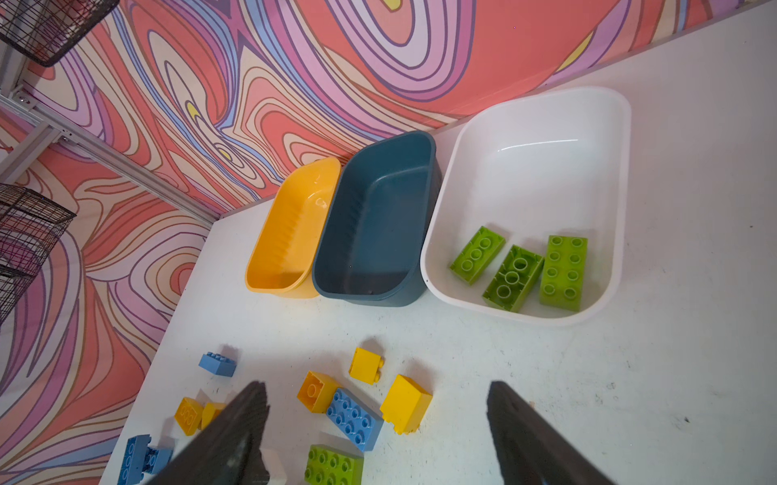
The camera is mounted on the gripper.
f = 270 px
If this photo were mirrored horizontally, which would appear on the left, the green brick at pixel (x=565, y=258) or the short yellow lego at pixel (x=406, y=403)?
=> the green brick
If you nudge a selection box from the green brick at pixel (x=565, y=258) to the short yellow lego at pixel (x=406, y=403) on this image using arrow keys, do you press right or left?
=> left
